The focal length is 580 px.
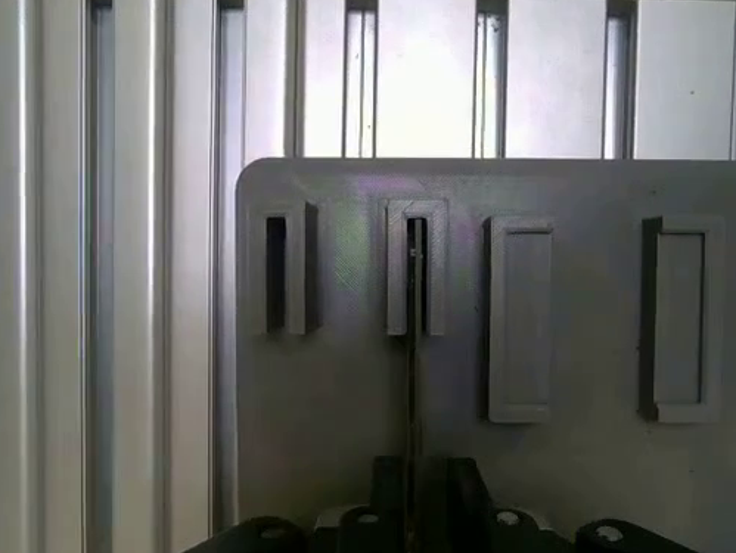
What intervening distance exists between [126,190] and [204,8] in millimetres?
61

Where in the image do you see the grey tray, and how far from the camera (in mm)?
[351, 422], 170 mm

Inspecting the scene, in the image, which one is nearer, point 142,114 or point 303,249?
point 303,249

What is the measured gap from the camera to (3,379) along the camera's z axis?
7.12 inches

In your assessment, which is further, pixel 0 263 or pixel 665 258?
pixel 0 263

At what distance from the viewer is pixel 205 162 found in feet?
0.591

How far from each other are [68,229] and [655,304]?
17.7cm

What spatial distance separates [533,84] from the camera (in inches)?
7.00

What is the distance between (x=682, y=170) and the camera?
0.169 m

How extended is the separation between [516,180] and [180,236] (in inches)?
4.05

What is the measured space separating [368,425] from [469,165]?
0.082 m

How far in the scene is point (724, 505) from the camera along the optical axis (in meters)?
0.168

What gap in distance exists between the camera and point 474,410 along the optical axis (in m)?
0.169

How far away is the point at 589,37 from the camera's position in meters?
0.178

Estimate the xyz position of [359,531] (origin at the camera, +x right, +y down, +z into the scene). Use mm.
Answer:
(-2, 46, 102)

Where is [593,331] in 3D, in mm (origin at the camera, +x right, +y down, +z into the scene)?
(66, 16, 168)

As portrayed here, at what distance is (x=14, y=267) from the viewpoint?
0.181 meters
